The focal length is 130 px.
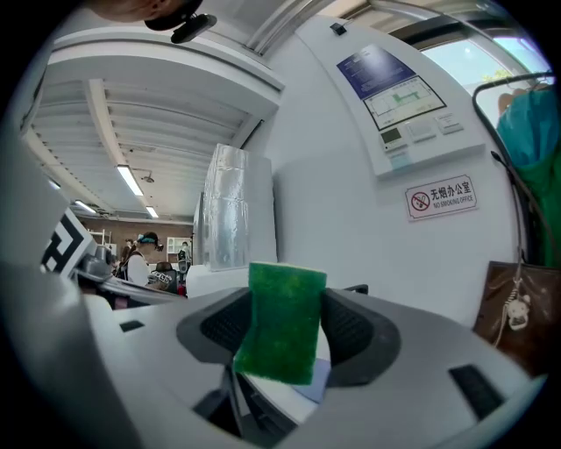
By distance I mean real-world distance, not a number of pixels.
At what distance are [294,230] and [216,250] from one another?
421mm

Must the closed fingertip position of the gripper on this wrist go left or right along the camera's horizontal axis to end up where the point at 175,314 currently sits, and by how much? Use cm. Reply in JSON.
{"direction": "left", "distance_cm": 4.4}

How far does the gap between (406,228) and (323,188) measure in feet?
1.31

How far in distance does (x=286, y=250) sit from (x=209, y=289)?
1.523ft

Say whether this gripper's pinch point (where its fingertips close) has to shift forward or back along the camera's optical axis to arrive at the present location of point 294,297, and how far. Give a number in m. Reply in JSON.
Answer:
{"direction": "back", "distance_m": 0.022}

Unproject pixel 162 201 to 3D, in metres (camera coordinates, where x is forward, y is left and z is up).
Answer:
(3.136, 3.712, 0.676)

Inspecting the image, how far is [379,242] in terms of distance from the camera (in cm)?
42.4

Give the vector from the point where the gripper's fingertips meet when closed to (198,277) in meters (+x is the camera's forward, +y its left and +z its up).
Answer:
(0.326, 0.323, -0.154)

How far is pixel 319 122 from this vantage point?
66.1 cm

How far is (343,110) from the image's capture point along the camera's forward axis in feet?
1.77

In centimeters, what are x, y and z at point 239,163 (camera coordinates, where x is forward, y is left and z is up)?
(69.0, 25.6, 34.0)

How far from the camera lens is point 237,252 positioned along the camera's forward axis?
1.952 ft

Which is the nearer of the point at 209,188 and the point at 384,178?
the point at 384,178

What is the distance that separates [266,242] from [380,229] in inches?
21.32

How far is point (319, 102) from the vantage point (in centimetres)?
66.1

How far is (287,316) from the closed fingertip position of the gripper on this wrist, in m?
0.03

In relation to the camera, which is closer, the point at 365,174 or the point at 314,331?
the point at 314,331

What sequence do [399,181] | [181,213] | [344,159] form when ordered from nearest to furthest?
[399,181]
[344,159]
[181,213]

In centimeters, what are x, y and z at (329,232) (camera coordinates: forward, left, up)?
(58.7, -20.3, -4.3)

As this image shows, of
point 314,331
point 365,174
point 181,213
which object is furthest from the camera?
point 181,213

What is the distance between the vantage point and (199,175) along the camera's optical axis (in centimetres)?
244.6

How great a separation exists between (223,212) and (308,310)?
604 millimetres

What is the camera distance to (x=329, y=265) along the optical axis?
56.8 cm

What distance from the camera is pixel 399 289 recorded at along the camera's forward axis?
1.121 feet

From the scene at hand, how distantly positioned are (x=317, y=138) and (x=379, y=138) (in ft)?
1.22

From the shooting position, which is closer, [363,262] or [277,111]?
[363,262]

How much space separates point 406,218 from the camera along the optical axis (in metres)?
0.36
